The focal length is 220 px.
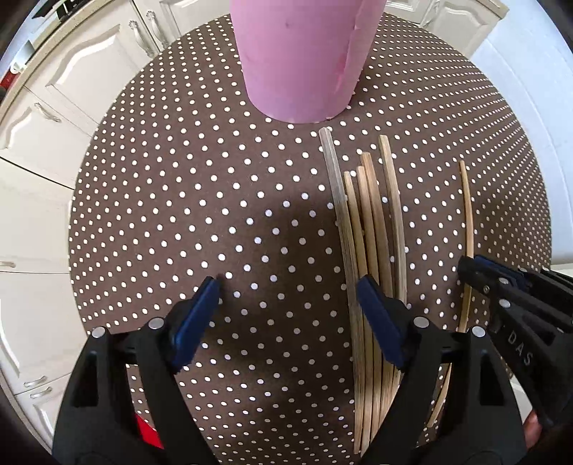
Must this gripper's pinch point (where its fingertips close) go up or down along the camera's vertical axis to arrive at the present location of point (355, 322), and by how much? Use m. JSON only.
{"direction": "down", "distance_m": 0.019}

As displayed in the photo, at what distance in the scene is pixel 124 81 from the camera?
13.5 centimetres

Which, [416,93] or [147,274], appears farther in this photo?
[416,93]

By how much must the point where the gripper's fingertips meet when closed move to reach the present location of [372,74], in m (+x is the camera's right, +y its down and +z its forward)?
(0.065, -0.147, 0.002)

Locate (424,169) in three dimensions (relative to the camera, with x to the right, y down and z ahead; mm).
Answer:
(88, -33, 120)

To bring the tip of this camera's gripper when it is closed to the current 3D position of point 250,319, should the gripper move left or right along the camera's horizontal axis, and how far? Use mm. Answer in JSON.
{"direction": "left", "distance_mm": 19}

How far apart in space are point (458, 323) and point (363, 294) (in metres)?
0.088

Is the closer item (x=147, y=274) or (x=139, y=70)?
(x=147, y=274)

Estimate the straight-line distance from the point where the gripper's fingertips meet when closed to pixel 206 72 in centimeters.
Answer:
15.9

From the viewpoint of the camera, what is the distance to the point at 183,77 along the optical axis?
0.131m

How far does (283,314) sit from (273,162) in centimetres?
8.1

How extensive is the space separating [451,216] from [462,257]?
0.028 metres

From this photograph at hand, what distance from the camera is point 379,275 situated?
0.110 metres

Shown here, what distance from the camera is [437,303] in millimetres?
108

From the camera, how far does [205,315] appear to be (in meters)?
0.089

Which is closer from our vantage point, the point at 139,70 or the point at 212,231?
the point at 212,231

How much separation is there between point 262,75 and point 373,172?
0.079 meters

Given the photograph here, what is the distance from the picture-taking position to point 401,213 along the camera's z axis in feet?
0.377

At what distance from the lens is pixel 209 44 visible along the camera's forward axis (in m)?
0.138

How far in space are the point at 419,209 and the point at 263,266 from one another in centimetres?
9.6

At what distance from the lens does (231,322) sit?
10.5cm

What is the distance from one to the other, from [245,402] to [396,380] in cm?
9.2

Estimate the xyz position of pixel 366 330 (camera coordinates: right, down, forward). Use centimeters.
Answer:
(4.3, 5.9, 10.4)

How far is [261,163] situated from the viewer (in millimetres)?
119

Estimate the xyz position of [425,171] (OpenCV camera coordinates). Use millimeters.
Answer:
(89, -32, 120)
